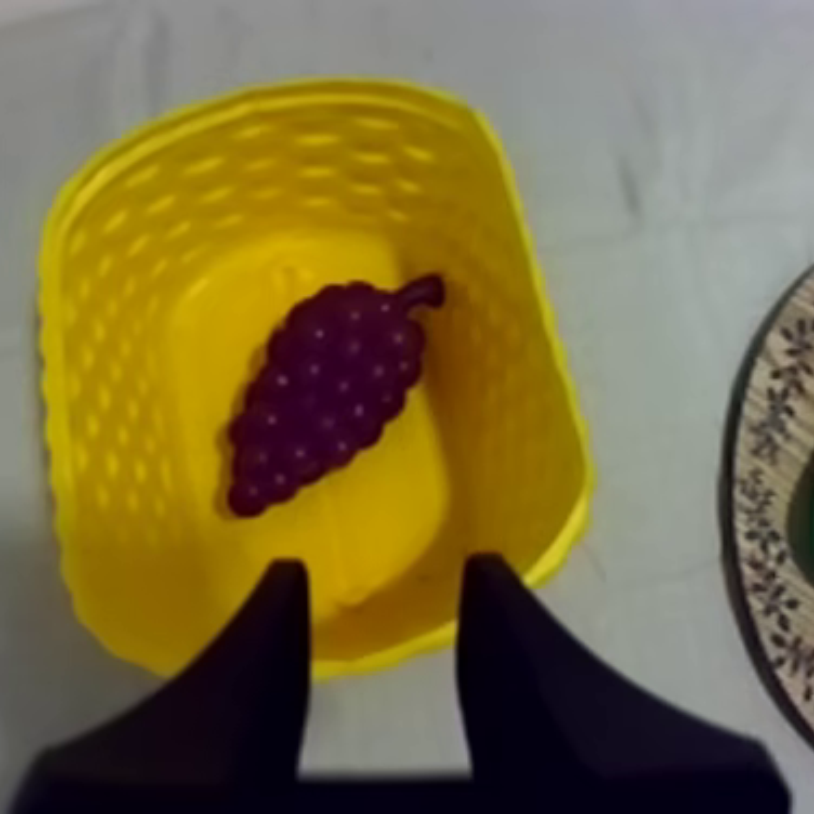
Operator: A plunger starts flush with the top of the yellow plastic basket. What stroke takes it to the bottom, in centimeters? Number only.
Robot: 11.1
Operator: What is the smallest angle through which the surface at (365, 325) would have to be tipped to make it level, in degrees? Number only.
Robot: 7
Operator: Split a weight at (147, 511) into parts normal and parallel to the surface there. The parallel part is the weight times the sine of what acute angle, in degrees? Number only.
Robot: 78
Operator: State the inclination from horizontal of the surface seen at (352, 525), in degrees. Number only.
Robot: 1
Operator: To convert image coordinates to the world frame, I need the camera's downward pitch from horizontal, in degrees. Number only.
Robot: 75
